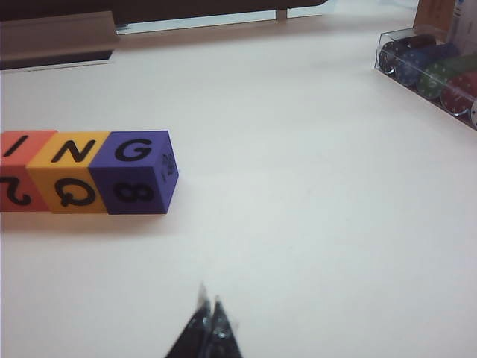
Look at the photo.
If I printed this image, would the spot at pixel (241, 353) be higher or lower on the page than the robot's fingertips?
In the image, the spot at pixel (241, 353) appears lower than the robot's fingertips.
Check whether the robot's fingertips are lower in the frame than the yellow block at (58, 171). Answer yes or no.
Yes.
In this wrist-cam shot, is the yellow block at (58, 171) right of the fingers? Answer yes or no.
no
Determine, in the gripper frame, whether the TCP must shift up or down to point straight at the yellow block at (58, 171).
Go down.
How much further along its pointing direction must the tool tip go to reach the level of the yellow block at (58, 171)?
0.179 m along the approach axis.
